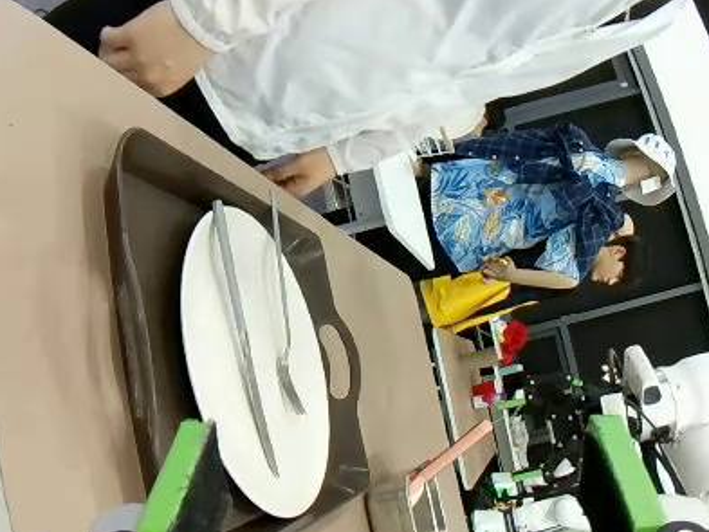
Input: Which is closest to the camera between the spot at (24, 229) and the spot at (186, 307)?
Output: The spot at (24, 229)
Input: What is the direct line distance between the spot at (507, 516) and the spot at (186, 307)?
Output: 2.12 meters
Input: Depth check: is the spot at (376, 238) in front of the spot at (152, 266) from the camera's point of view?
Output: No
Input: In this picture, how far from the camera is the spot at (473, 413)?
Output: 2.58 meters
